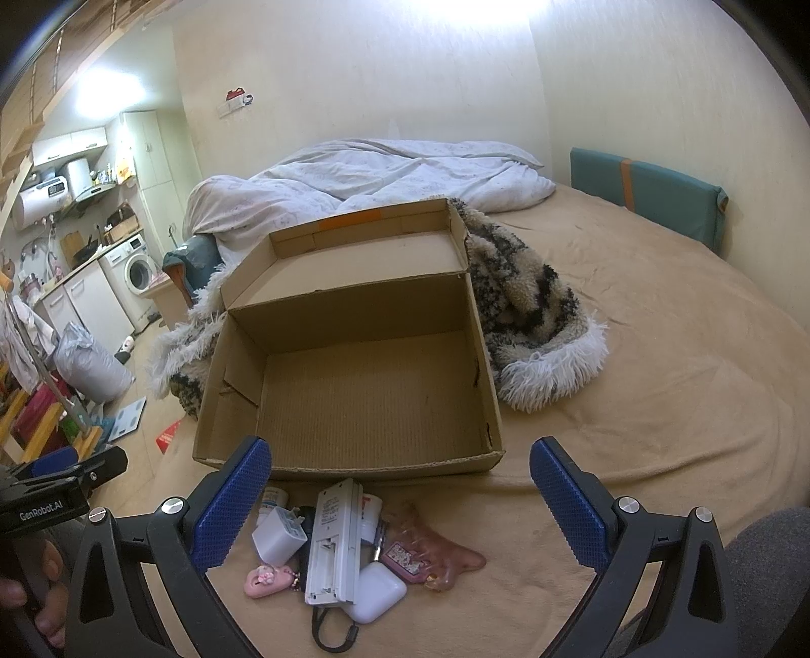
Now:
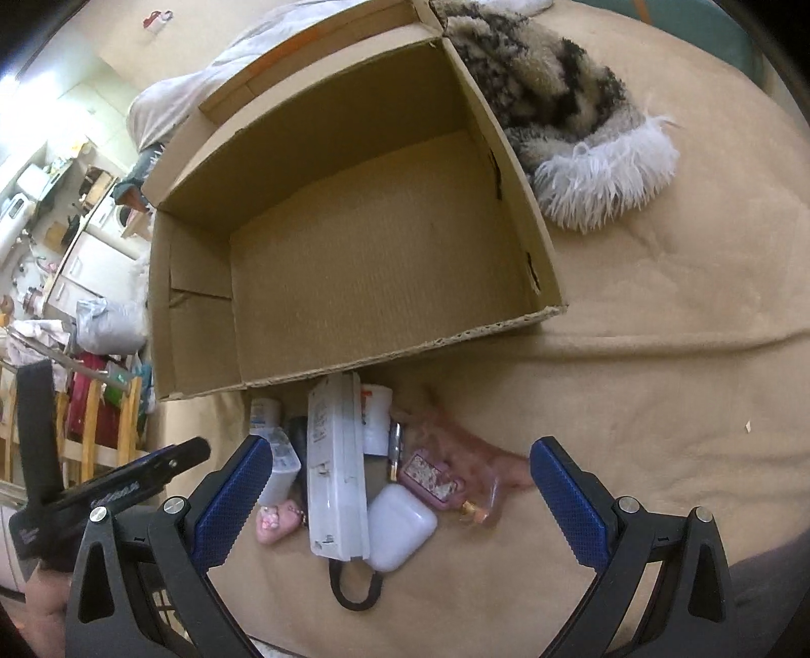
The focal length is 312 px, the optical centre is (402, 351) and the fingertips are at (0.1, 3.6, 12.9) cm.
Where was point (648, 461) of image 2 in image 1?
[560, 555]
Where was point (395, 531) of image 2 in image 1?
[376, 592]
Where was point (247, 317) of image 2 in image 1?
[270, 426]
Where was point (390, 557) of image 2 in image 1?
[368, 611]
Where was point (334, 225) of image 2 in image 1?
[357, 380]
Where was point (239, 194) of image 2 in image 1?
[292, 331]
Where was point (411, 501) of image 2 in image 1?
[389, 573]
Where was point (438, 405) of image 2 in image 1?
[415, 513]
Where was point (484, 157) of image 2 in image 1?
[471, 358]
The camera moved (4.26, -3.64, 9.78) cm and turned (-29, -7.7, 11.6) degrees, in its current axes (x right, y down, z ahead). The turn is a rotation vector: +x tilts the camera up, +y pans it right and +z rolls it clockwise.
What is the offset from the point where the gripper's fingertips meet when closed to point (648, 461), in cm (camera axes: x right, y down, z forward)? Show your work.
Same point in image 1: (560, 555)
Lens distortion: too large to triangulate
Depth by eye ≈ 13.3 cm
Right of the camera ≈ 14.5 cm
Down from the camera ≈ 6.5 cm
Offset = (right, down, depth) - fingertips = (14.5, 6.5, 13.3) - (0.1, 3.6, 12.9) = (14.4, 2.9, 0.4) cm
Would closing now pinch that exact spot? no
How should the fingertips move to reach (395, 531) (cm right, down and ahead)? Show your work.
Same point in image 1: (376, 592)
Lens distortion: too large to triangulate
Depth by eye ≈ 16.5 cm
Right of the camera ≈ -0.4 cm
Down from the camera ≈ 10.8 cm
Offset = (right, down, depth) - fingertips = (-0.4, 10.8, 16.5) - (0.1, 3.6, 12.9) = (-0.5, 7.2, 3.6) cm
Would closing now pinch that exact spot? no
